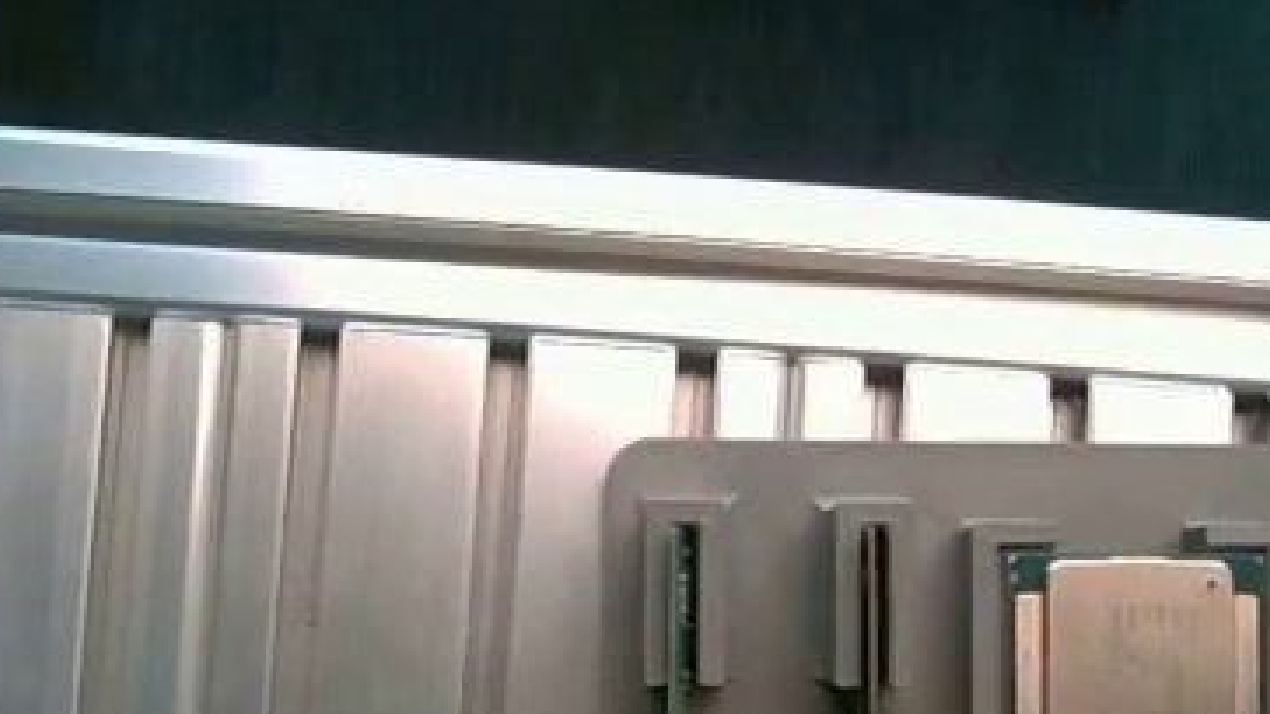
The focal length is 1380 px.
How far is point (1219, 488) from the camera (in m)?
0.289
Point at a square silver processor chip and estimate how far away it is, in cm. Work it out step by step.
Location: (1138, 631)
Opposite edges: (1047, 668), (1236, 668)
Size in pixels = 1236 - 1047 = 189 px
True size ~ 3.8 cm
Distance = focal length * true size / size in pixels = 1380 * 3.8 / 189 = 27.7 cm
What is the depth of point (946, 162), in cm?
117.6
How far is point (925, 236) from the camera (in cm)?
29.6
